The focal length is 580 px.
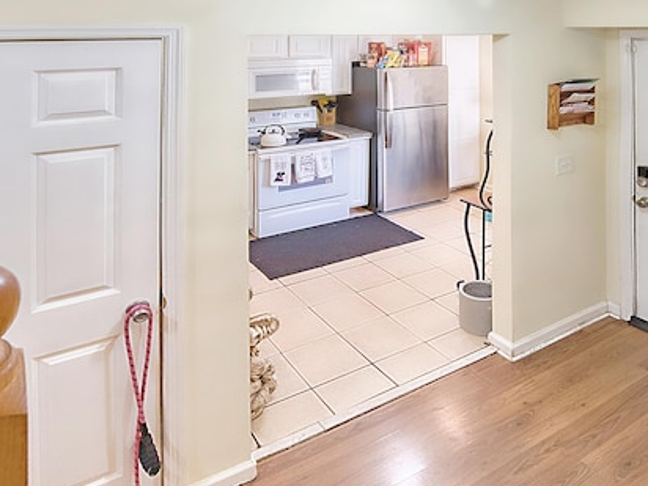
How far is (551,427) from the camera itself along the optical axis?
2756 mm

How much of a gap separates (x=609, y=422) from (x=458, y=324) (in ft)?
4.10

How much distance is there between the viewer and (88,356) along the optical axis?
2170 mm

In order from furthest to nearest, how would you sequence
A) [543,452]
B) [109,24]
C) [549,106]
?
[549,106] → [543,452] → [109,24]

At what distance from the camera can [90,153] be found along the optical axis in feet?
6.66

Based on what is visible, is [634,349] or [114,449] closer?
[114,449]

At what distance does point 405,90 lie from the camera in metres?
6.18

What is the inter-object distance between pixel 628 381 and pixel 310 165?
3686 millimetres

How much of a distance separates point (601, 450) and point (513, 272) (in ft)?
3.50

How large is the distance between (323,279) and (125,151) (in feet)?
9.43

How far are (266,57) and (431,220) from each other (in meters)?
2.39

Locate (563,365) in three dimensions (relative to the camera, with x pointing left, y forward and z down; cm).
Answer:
(-138, 327, 71)

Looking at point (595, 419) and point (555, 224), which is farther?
point (555, 224)

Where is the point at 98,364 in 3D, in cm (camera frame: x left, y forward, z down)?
(82, 219, 44)

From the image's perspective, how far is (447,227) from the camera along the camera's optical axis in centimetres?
595

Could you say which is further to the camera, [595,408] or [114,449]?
[595,408]

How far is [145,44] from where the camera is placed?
2.04 meters

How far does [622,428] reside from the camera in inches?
107

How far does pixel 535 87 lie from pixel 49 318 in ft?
8.62

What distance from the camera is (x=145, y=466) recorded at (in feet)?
7.22

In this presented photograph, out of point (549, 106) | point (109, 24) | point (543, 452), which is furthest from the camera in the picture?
point (549, 106)

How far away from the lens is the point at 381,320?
4.02m

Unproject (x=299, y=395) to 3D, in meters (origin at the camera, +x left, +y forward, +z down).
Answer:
(0.13, 3.17, 0.82)
